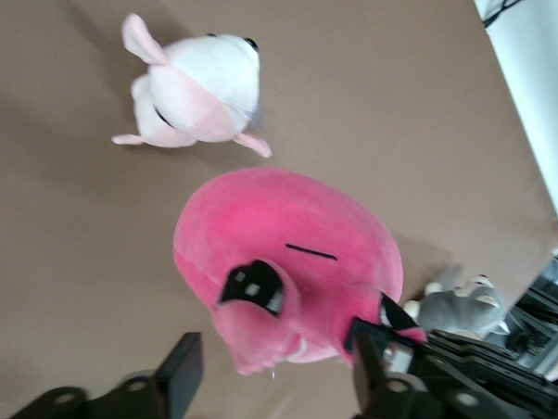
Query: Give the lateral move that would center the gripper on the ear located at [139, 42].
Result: left by 12.6 centimetres
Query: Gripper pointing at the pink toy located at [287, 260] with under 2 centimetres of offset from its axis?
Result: no
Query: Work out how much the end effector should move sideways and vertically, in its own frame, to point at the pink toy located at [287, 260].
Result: right by 0.2 centimetres; up by 3.2 centimetres
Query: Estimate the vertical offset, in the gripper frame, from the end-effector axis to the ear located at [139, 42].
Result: up by 20.6 centimetres
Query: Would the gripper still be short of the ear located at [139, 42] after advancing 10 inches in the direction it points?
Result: no
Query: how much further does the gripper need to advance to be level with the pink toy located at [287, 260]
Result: 8.3 centimetres
